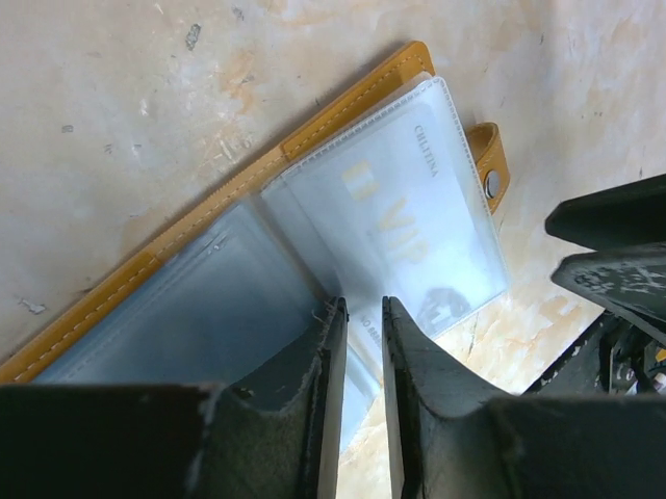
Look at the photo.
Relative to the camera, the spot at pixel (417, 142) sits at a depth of 14.4 cm.
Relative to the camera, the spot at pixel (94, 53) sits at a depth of 9.8 cm.
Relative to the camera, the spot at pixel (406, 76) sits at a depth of 14.1 cm.
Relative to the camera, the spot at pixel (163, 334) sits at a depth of 11.6 cm.
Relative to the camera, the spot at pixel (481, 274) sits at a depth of 17.3 cm.
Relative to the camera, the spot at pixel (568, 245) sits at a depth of 23.9 cm.
